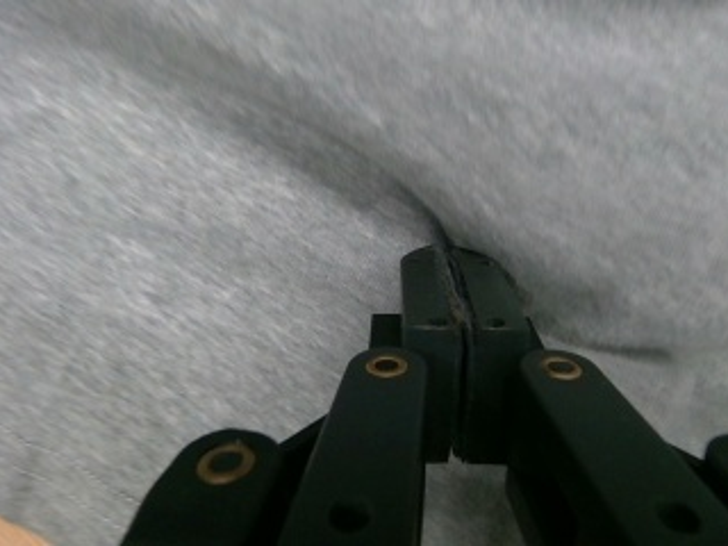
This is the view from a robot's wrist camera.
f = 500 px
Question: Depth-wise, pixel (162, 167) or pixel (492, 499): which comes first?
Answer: Pixel (492, 499).

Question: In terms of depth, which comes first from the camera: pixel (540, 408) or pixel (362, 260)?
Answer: Pixel (540, 408).

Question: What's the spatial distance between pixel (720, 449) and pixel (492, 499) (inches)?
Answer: 2.0 inches.

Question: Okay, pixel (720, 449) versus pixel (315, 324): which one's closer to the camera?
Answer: Pixel (720, 449).

